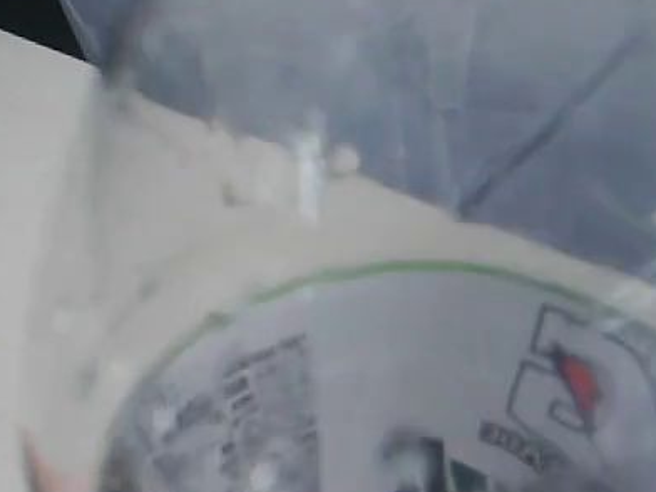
how about point x=24, y=82, is it farther than 20 inches from the camera
[a] No [b] Yes
a
what is distance of point x=464, y=10 to the camera
[a] 13.6 inches [b] 21.0 inches
a
Find the depth of point x=72, y=357.
[a] 21.5 inches [b] 10.6 inches
b
